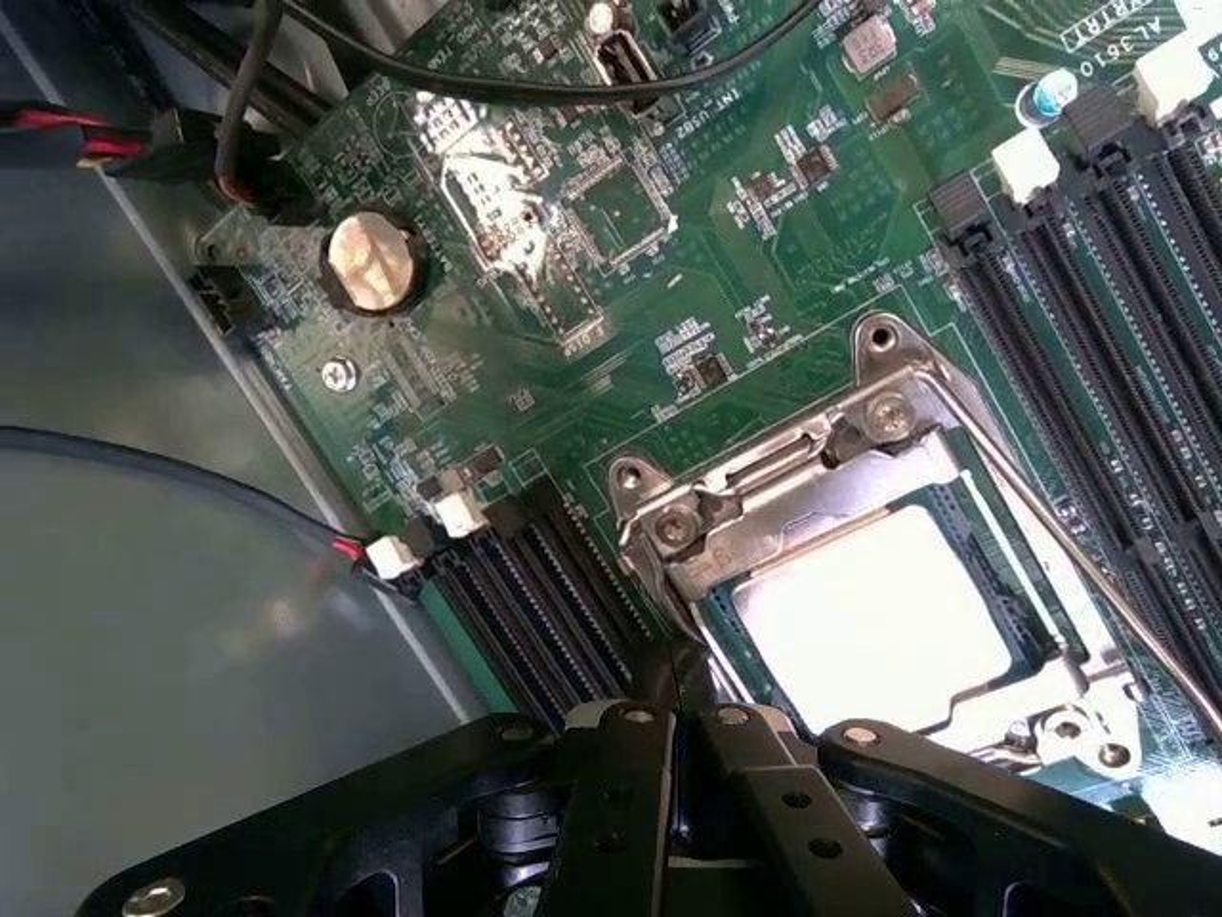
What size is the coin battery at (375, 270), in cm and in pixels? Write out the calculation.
True size ≈ 2.1 cm
Edge pixels: (375, 213), (375, 316)
Size in pixels = 316 − 213 = 103 px
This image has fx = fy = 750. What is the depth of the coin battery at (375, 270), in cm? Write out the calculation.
Depth = focal length × true size ÷ size in pixels = 750 × 2.1 ÷ 103 = 15.3 cm
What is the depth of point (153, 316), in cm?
15.8
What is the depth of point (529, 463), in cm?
16.5
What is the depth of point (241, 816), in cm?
12.5
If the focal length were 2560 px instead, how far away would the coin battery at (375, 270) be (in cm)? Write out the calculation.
Depth = focal length × true size ÷ size in pixels = 2560 × 2.1 ÷ 103 = 52.2 cm
